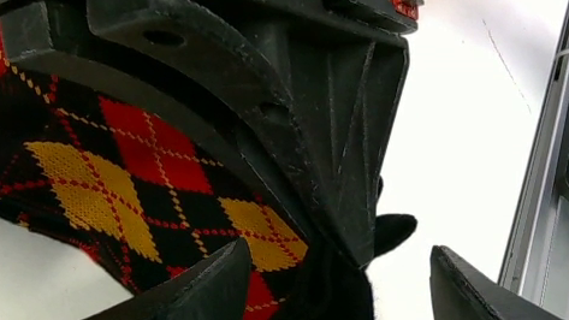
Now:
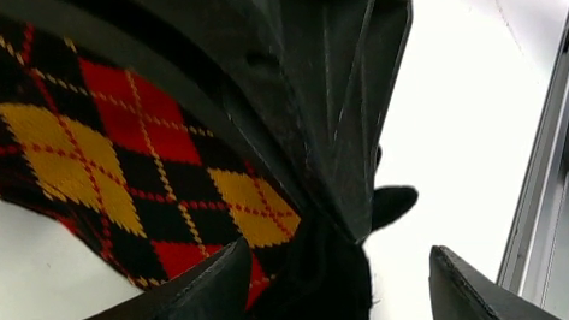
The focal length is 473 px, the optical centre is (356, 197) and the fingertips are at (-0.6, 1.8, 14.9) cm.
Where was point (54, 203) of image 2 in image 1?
[79, 233]
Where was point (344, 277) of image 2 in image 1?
[348, 300]
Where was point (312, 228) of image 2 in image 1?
[319, 256]
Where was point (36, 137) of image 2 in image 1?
[63, 172]
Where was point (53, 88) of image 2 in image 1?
[76, 125]
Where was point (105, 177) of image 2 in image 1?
[124, 207]
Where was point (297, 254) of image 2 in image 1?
[305, 279]
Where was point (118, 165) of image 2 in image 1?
[136, 195]
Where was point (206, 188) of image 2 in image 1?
[217, 216]
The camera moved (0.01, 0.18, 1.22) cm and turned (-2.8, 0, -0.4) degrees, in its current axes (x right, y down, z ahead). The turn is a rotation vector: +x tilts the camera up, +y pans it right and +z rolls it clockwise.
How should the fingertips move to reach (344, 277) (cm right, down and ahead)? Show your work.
Match in image 1: (348, 300)
Lens distortion: small
With the camera's turn undone = (348, 300) rotated by (2.8, 0, 0.4) degrees = (347, 276)
Disparity in x = 347 − 344 = 3 px, too small to triangulate
Estimated depth ≈ 14.7 cm
Right of the camera = (x − centre x) × depth ÷ focal length = (344 − 356) × 14.7 ÷ 473 = -0.4 cm
Down from the camera = (y − centre y) × depth ÷ focal length = (277 − 197) × 14.7 ÷ 473 = 2.5 cm
Offset = (right, down, depth) − fingertips = (-0.4, 2.5, 14.7) − (-0.6, 1.8, 14.9) = (0.2, 0.7, -0.2) cm
Would the fingertips close on that exact spot? yes
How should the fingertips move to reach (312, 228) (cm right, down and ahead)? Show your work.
Match in image 1: (319, 256)
Lens distortion: small
With the camera's turn undone = (319, 256) rotated by (2.8, 0, 0.4) degrees = (319, 232)
Disparity in x = 319 − 312 = 7 px, too small to triangulate
Estimated depth ≈ 15.3 cm
Right of the camera = (x − centre x) × depth ÷ focal length = (312 − 356) × 15.3 ÷ 473 = -1.4 cm
Down from the camera = (y − centre y) × depth ÷ focal length = (228 − 197) × 15.3 ÷ 473 = 1.0 cm
Offset = (right, down, depth) − fingertips = (-1.4, 1.0, 15.3) − (-0.6, 1.8, 14.9) = (-0.8, -0.8, 0.4) cm
Would the fingertips close on that exact spot? maybe
